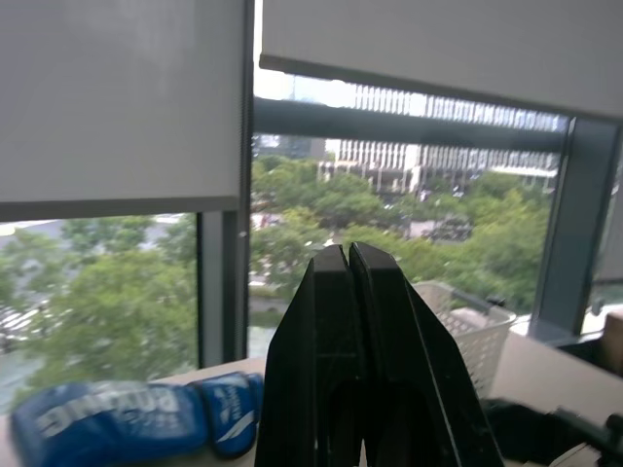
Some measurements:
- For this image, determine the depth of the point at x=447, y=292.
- 65.3 centimetres.
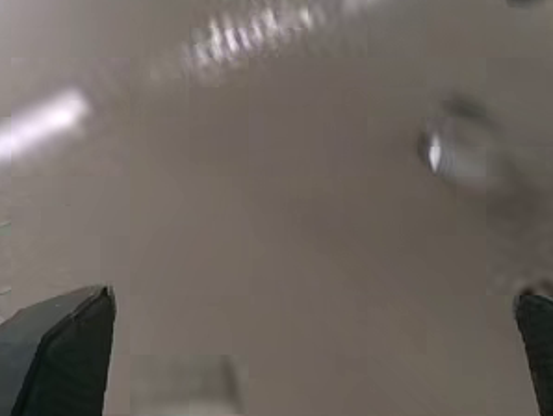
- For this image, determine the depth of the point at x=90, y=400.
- 8.6 centimetres.
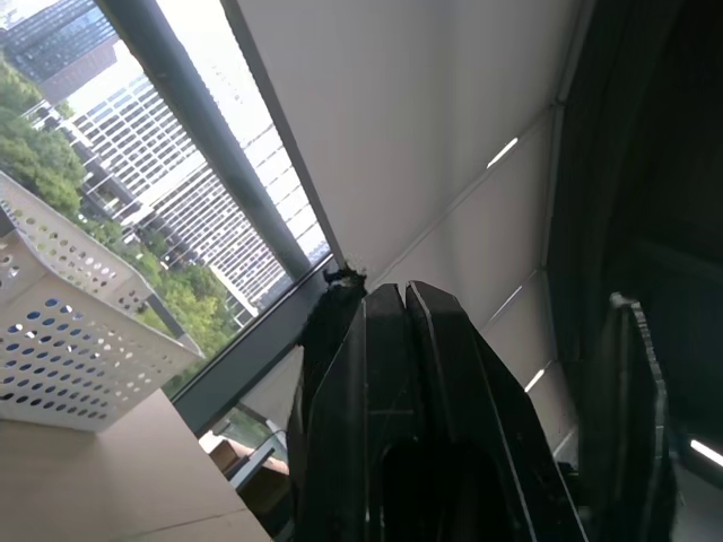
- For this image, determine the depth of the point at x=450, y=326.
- 7.5 centimetres.
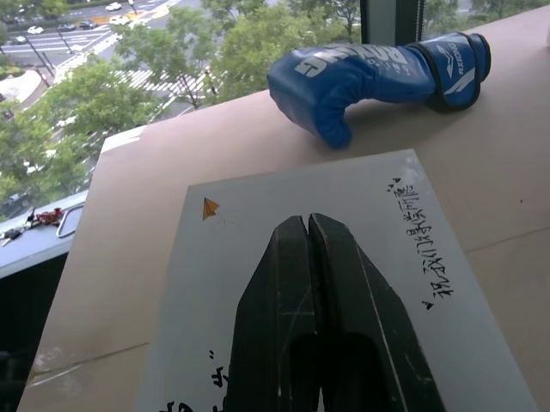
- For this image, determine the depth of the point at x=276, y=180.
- 13.9 centimetres.
